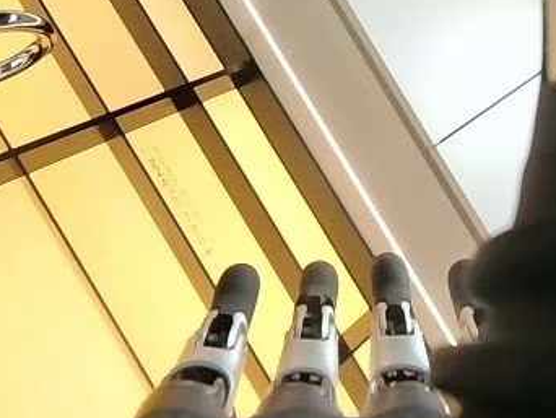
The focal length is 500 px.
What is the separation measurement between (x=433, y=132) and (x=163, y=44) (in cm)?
56.2

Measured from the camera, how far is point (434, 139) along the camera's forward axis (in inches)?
29.04

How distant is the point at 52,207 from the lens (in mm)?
860

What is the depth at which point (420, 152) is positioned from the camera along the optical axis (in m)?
0.756

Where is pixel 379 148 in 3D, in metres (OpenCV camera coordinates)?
(0.171, -0.101, 0.826)

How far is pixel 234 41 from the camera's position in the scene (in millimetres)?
1018

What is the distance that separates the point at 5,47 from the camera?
0.880 m

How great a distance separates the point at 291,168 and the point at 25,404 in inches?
22.95

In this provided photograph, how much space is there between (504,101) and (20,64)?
0.795 meters

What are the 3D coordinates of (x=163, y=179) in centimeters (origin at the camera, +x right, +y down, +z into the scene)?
(-20.0, -5.5, 93.4)

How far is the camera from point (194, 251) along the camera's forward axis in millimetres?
925

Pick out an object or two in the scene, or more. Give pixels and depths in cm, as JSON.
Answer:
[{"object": "yellow panelled wall", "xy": [34, 295], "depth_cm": 81.4}]

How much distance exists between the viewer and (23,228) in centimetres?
82.6

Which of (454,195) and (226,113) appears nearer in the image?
(454,195)

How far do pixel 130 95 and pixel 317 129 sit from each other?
343mm

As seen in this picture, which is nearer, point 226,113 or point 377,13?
point 377,13

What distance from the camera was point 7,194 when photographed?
828 mm
